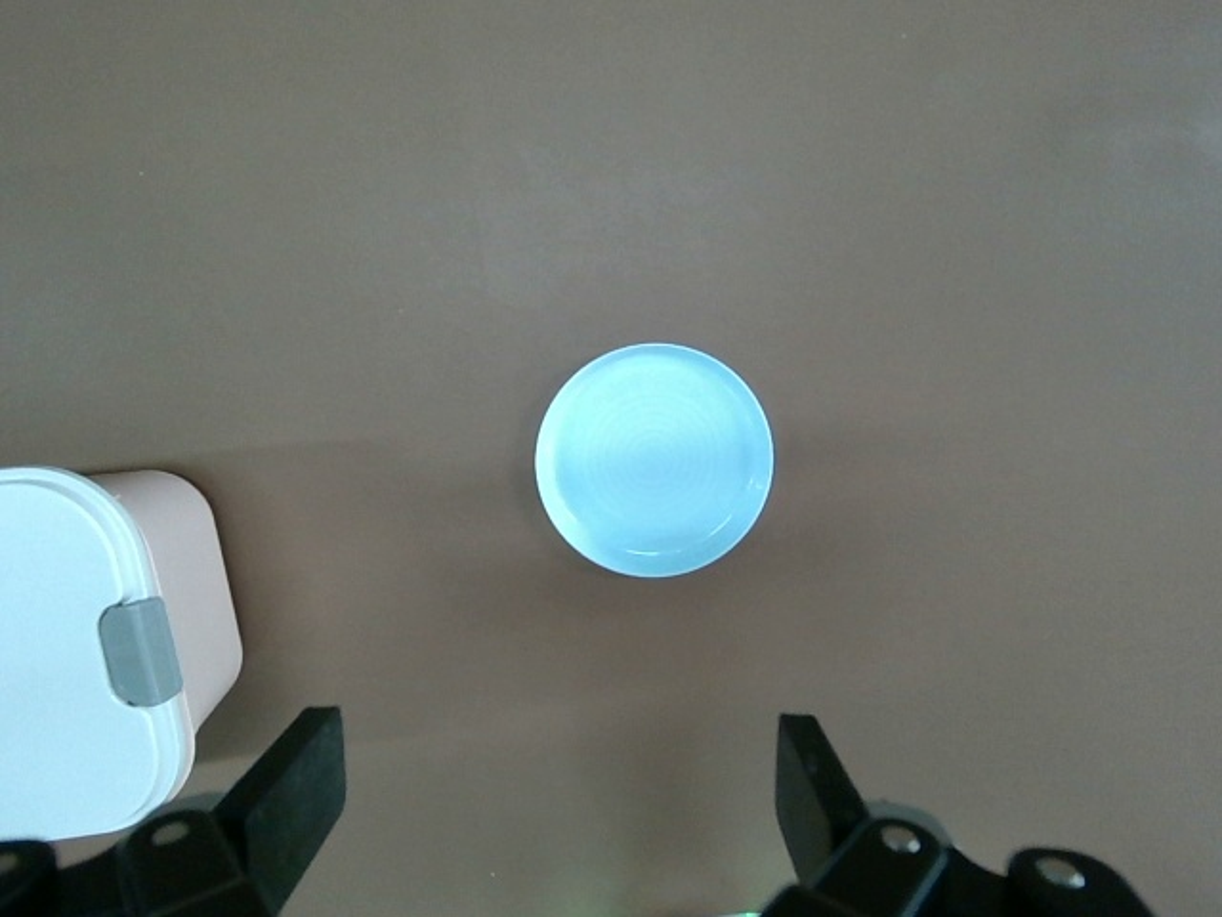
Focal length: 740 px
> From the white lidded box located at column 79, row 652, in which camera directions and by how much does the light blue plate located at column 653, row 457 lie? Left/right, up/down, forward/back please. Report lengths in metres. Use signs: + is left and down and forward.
(-0.353, -0.118, 0.146)
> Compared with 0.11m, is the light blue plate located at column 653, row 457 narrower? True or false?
False.
